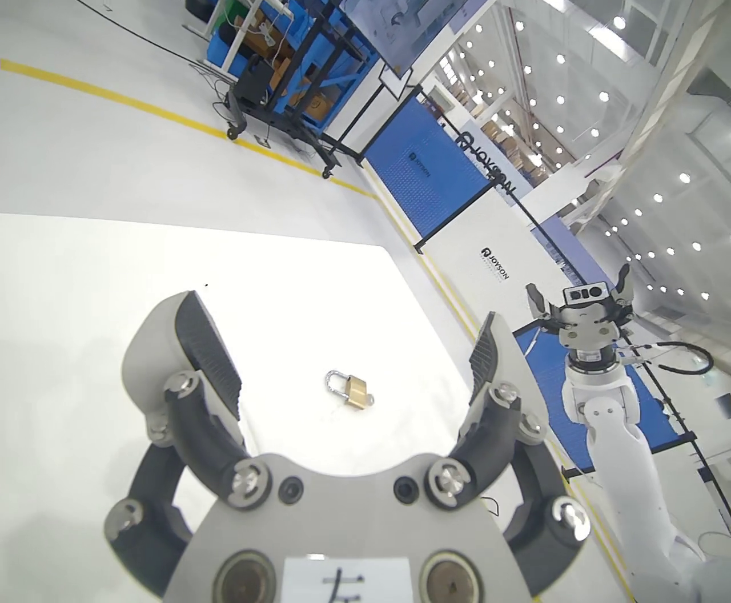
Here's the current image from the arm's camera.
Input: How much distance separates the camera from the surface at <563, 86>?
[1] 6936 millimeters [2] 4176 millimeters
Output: [2]
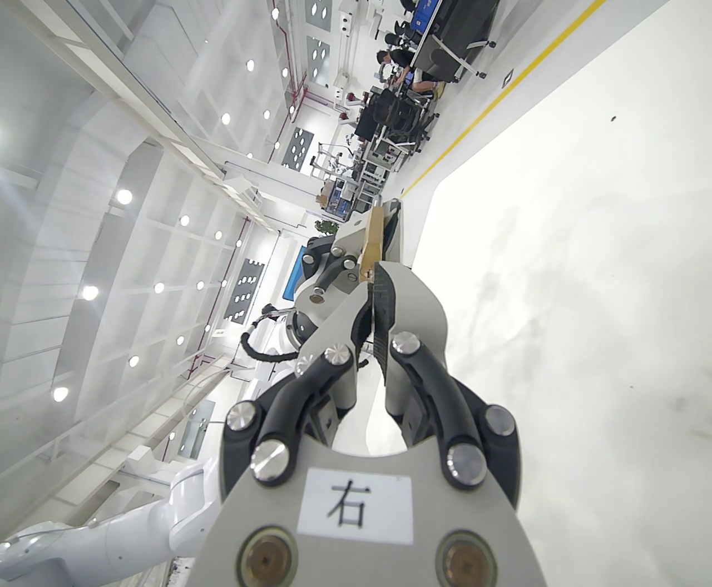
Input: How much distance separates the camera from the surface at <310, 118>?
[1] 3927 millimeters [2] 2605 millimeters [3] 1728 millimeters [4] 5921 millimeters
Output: [4]
